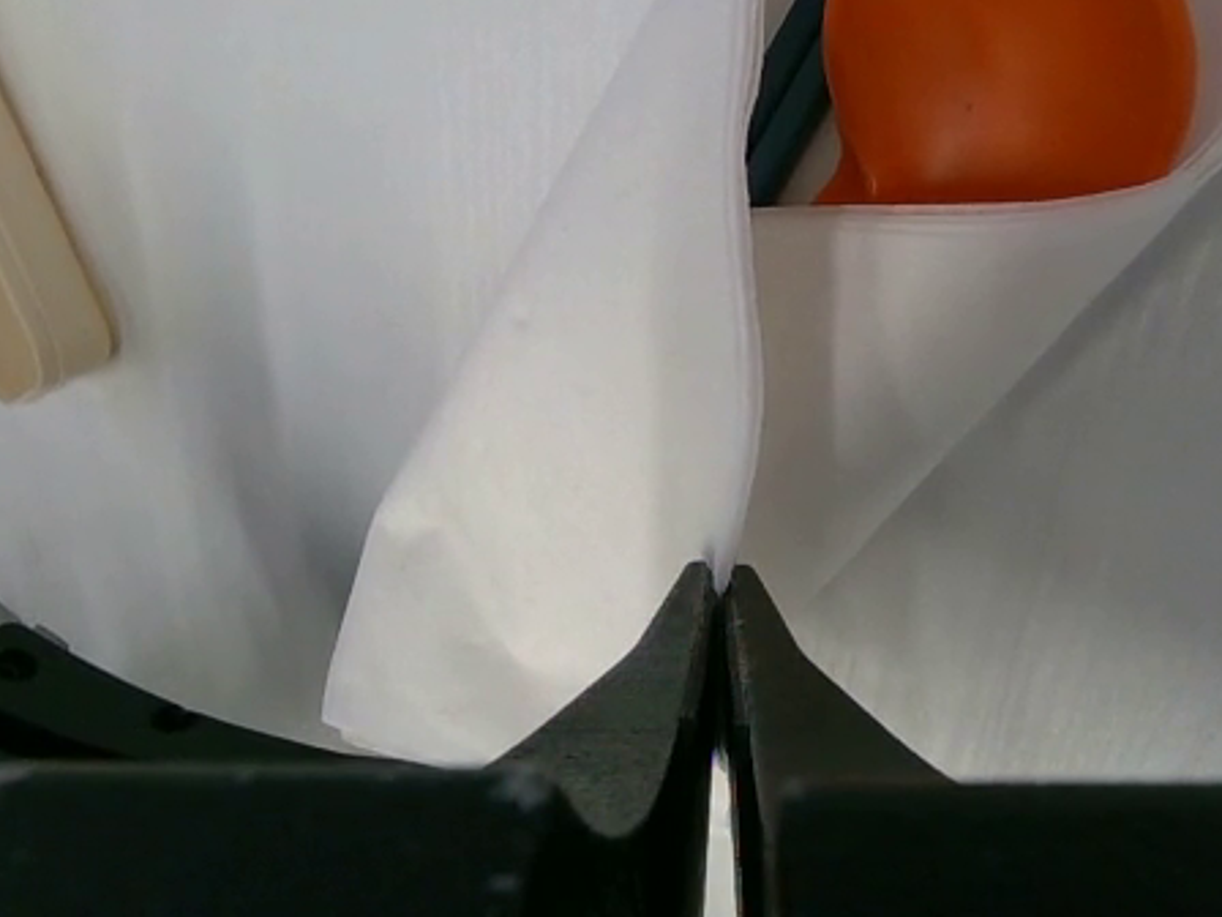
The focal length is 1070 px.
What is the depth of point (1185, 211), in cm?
12.2
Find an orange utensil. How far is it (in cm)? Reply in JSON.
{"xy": [1007, 25], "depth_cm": 11.2}
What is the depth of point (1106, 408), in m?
0.136
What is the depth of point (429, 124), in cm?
19.0
